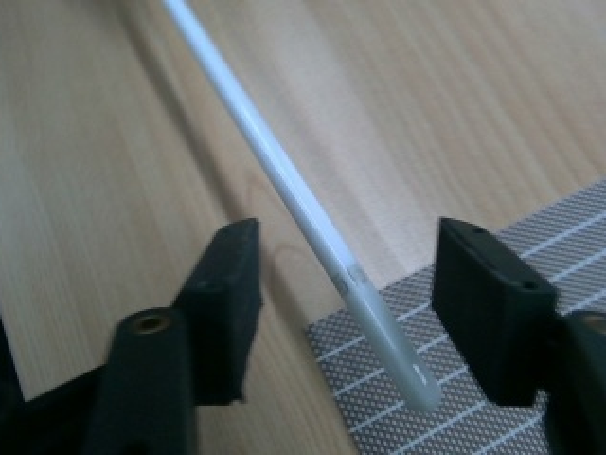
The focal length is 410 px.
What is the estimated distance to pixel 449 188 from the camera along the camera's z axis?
16.3 centimetres

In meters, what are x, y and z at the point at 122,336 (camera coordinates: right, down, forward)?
(-0.028, 0.017, 0.065)

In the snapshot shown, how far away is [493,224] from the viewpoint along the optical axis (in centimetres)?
15.9

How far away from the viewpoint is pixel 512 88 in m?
0.176

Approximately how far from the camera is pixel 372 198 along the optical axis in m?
0.160

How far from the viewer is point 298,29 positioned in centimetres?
18.0

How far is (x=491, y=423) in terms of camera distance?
140 mm

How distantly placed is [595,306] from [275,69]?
15.7cm

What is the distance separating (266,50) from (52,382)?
0.150 metres

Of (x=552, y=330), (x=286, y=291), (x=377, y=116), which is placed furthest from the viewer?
(x=377, y=116)

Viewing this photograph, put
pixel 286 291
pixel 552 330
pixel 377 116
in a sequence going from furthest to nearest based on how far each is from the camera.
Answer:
pixel 377 116
pixel 286 291
pixel 552 330

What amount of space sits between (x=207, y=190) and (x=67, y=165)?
55 mm

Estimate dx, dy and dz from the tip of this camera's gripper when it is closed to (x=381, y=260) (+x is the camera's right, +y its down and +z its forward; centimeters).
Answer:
(1.8, 0.6, 4.2)

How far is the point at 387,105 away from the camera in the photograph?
17.2 cm

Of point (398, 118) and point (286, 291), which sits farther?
point (398, 118)

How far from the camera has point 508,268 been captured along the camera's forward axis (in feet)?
0.247

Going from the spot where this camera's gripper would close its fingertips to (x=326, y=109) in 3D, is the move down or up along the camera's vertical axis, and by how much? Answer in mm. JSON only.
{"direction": "up", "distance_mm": 55}

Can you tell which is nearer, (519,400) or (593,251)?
(519,400)

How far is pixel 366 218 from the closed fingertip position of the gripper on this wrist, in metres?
0.049

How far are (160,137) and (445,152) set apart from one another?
11.5 centimetres

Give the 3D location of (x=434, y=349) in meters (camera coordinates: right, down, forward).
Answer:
(0.047, 0.044, 0.146)

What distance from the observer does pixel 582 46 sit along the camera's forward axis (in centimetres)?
18.3

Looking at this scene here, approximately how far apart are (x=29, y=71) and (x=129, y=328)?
0.155 m

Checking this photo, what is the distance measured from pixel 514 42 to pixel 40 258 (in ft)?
0.704

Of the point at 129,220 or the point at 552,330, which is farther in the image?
the point at 129,220

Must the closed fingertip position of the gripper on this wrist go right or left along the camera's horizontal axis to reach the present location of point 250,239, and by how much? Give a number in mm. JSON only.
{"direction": "left", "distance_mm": 22}

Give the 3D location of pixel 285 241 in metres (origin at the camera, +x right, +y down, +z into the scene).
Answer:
(-0.007, 0.005, 0.155)
